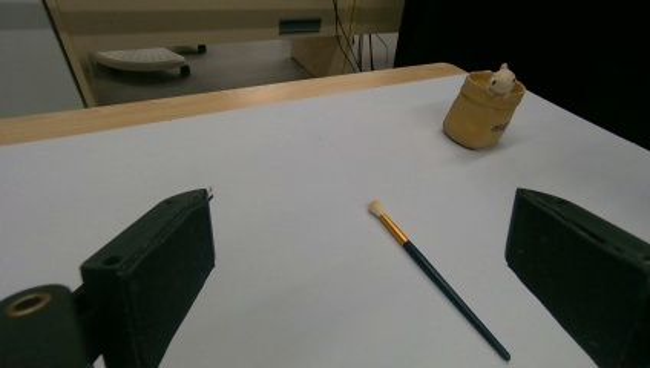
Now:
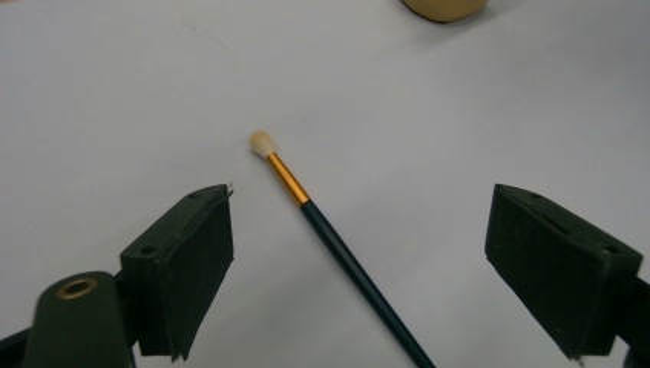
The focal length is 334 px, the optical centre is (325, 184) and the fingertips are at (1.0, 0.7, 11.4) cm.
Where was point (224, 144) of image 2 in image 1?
[348, 207]
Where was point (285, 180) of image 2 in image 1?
[394, 229]
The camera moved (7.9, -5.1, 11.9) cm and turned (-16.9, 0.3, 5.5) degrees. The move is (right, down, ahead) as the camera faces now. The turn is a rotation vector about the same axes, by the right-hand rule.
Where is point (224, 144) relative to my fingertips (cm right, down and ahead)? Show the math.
In image 1: (348, 207)
Lens distortion: small
Without the rotation = (348, 207) rotated by (16.9, -0.3, -5.5) degrees = (344, 105)
Disparity in x = 344 - 224 = 120 px
Pixels from centre = 344 - 325 = 19 px
Depth = (focal length × move right - pixels from centre × move ahead) / disparity = (334 × 7.9 - 19 × 11.9) / 120 = (2638.6 - 226.1) / 120 = 2412.5 / 120 = 20.1 cm
Right of the camera = (x - centre x) × depth / focal length = (224 - 325) × 20.1 / 334 = -6.1 cm
Down from the camera = (y - centre y) × depth / focal length = (144 - 184) × 20.1 / 334 = -2.4 cm
Offset = (right, down, depth) - fingertips = (-6.1, -2.4, 20.1) - (1.0, 0.7, 11.4) = (-7.1, -3.1, 8.7) cm
Between the fingers? no
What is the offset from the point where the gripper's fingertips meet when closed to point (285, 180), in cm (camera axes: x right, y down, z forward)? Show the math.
In image 1: (394, 229)
Lens distortion: small
Without the rotation = (394, 229) rotated by (16.9, -0.3, -5.5) degrees = (392, 123)
Disparity in x = 392 - 285 = 107 px
Pixels from centre = 392 - 325 = 67 px
Depth = (focal length × move right - pixels from centre × move ahead) / disparity = (334 × 7.9 - 67 × 11.9) / 107 = (2638.6 - 797.3) / 107 = 1841.3 / 107 = 17.2 cm
Right of the camera = (x - centre x) × depth / focal length = (285 - 325) × 17.2 / 334 = -2.1 cm
Down from the camera = (y - centre y) × depth / focal length = (180 - 184) × 17.2 / 334 = -0.2 cm
Offset = (right, down, depth) - fingertips = (-2.1, -0.2, 17.2) - (1.0, 0.7, 11.4) = (-3.1, -0.9, 5.8) cm
Between the fingers? no
